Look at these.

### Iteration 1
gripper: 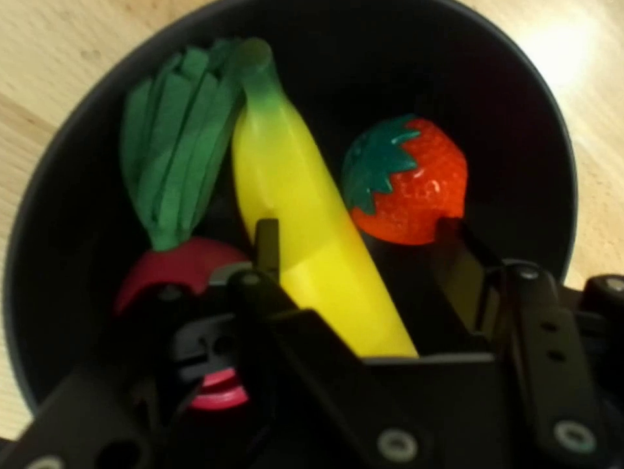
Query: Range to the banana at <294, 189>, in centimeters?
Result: About 15.0cm.
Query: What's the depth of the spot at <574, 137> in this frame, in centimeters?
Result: It's roughly 23.5cm from the lens.
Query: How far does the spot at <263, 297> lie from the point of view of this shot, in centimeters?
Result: The depth is 11.0cm.

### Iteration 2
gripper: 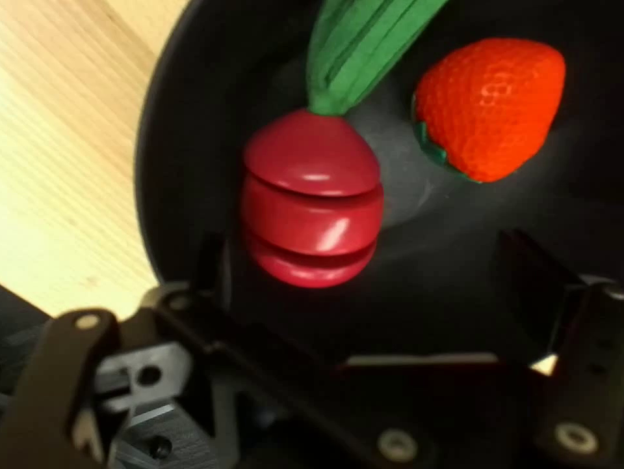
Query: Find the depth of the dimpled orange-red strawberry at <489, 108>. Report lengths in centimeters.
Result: I'd say 14.9cm.
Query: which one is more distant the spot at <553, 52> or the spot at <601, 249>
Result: Farther: the spot at <601, 249>
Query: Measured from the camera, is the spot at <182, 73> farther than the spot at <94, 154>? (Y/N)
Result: N
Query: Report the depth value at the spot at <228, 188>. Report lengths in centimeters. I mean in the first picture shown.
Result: Maybe 17.1cm.
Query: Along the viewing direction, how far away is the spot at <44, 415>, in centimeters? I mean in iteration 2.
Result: Its depth is about 7.5cm.
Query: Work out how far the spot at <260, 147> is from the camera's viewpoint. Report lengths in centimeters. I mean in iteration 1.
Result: Approximately 14.8cm.
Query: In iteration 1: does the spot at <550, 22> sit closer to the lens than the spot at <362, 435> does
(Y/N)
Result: N
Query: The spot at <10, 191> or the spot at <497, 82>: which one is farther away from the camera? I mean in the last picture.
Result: My answer is the spot at <10, 191>.
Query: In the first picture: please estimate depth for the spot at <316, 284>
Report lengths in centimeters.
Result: It's about 14.9cm away.
